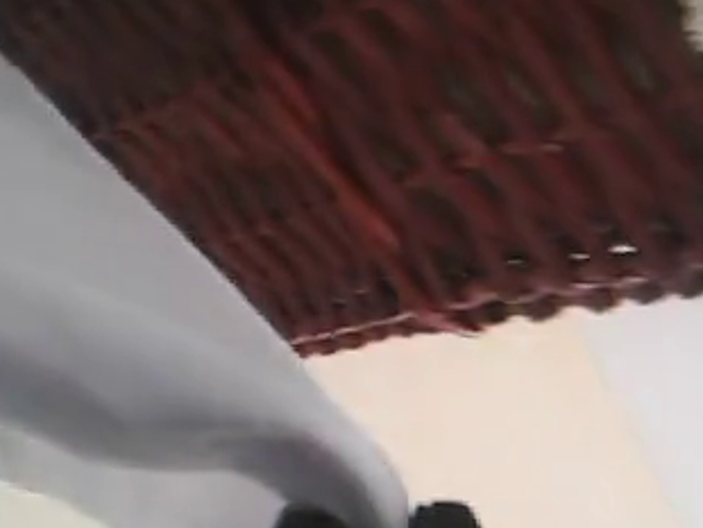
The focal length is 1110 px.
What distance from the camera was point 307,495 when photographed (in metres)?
0.118

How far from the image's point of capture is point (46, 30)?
32.9 centimetres

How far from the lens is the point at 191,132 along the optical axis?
0.314 m

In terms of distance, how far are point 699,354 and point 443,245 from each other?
17.40 inches

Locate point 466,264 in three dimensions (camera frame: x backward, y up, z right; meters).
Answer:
(-0.285, 0.000, 0.029)

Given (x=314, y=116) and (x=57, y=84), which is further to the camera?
(x=57, y=84)

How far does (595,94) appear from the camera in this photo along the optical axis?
0.770 ft

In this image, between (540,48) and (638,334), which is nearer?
(540,48)

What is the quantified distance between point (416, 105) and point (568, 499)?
0.474m

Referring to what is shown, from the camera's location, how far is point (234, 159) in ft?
1.021

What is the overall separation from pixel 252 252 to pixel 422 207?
70 mm

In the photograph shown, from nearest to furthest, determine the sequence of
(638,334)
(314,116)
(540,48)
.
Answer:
(540,48)
(314,116)
(638,334)

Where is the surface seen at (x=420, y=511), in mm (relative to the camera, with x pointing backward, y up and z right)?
(-113, -25, 7)

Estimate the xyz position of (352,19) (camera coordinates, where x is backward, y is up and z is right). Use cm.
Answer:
(-25.8, 5.7, 0.0)

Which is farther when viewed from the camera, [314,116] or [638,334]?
[638,334]

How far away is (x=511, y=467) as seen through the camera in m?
0.652

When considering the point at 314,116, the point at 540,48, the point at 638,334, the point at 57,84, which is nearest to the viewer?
the point at 540,48

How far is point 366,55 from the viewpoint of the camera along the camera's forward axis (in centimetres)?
26.2

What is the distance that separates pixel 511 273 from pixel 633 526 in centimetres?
50.4

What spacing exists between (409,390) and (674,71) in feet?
1.309

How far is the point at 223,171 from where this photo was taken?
31.7 cm

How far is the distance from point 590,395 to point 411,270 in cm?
45.5

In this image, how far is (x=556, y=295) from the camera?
282 mm
